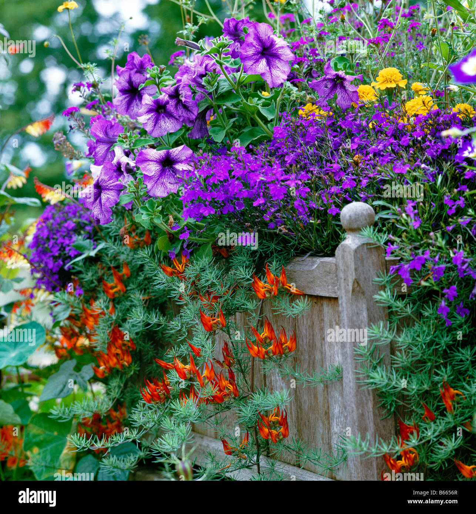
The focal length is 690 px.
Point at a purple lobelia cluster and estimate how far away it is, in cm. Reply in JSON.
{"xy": [58, 243], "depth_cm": 111.9}
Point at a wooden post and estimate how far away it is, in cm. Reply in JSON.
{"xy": [352, 319], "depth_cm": 76.5}
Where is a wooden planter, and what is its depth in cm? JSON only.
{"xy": [315, 352], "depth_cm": 83.1}
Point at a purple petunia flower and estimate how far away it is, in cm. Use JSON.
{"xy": [266, 54], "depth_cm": 86.3}
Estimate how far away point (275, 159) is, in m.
0.86
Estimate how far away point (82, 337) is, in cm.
113.6
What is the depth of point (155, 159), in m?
0.86
